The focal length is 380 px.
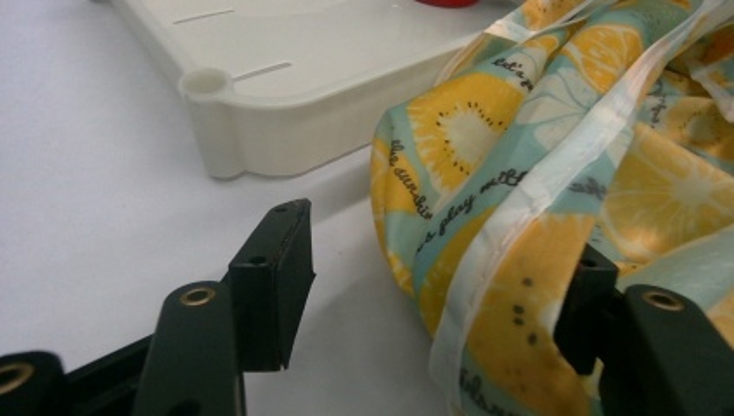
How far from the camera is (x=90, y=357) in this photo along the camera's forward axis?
9.6 centimetres

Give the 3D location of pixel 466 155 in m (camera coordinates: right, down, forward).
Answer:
(0.028, -0.015, 0.107)

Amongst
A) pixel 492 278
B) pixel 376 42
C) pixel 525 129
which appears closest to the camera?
pixel 492 278

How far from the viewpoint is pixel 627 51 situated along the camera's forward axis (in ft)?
0.367

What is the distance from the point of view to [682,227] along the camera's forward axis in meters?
0.122

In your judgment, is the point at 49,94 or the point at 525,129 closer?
the point at 525,129

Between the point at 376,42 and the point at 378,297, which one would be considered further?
the point at 376,42

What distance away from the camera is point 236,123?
0.117 m

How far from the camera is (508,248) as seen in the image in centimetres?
7.0

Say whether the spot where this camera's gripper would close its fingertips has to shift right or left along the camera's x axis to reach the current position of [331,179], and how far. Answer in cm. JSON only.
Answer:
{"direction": "left", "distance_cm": 2.3}

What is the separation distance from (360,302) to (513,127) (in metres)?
0.065

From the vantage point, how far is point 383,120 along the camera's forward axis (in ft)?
0.372

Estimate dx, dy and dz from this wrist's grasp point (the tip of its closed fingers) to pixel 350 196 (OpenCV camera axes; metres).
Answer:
(-0.016, -0.012, 0.026)

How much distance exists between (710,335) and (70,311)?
14.1 cm

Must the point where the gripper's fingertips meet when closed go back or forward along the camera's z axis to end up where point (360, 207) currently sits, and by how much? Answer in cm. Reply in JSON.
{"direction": "forward", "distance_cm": 2.4}

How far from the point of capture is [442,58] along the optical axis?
0.476 feet

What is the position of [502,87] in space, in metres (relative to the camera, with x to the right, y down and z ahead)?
(0.042, -0.038, 0.117)

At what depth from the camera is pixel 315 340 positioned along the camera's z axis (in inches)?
4.13

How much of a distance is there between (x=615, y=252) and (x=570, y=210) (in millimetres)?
67

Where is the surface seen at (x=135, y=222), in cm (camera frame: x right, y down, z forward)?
(-7.6, 0.5, 12.2)

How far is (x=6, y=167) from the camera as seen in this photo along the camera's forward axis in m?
0.130

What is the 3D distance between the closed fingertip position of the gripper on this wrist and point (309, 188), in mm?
44

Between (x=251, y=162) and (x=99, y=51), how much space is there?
0.117m

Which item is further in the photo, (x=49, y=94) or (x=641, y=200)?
(x=49, y=94)

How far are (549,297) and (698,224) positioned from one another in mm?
94

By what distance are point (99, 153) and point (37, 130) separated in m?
0.028

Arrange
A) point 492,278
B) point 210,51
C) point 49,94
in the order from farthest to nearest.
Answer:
point 210,51
point 49,94
point 492,278
